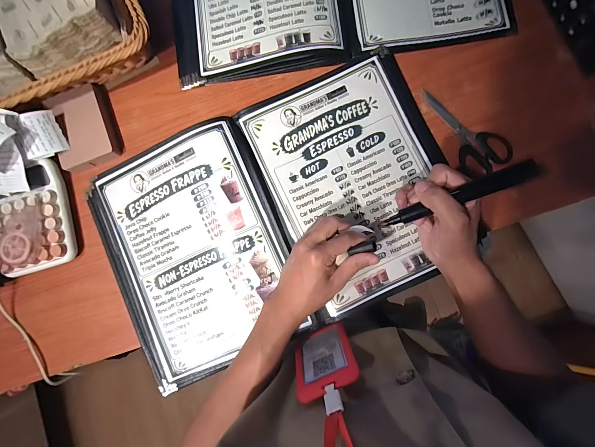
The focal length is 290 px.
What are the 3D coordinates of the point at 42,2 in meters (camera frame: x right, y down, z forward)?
(-0.319, -0.275, 0.359)

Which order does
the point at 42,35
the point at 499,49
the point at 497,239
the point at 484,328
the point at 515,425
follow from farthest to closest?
the point at 497,239, the point at 499,49, the point at 42,35, the point at 484,328, the point at 515,425

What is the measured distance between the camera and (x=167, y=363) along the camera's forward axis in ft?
1.31

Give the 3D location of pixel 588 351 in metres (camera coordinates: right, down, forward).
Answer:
(1.252, 0.550, 1.236)

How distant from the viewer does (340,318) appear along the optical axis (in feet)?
1.24

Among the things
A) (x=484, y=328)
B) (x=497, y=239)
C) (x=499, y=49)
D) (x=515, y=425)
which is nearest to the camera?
(x=515, y=425)

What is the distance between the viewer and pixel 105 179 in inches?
16.31

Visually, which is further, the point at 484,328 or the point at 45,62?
the point at 45,62

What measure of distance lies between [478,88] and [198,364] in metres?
0.54

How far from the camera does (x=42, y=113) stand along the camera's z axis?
0.40 m

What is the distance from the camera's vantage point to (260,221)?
1.259ft

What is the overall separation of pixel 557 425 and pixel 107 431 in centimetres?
169.5

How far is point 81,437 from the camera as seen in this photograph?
1.28 meters

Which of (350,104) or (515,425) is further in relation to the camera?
(350,104)

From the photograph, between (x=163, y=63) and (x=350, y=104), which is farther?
(x=163, y=63)

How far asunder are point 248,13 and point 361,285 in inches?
16.28

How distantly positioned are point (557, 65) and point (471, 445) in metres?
0.48

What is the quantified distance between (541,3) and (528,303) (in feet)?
4.56

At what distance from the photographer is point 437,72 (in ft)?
1.35

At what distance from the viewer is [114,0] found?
382mm

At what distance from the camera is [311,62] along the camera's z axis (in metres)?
0.41

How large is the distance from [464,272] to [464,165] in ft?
0.55

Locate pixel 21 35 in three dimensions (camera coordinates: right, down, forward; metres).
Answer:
(-0.346, -0.235, 0.360)
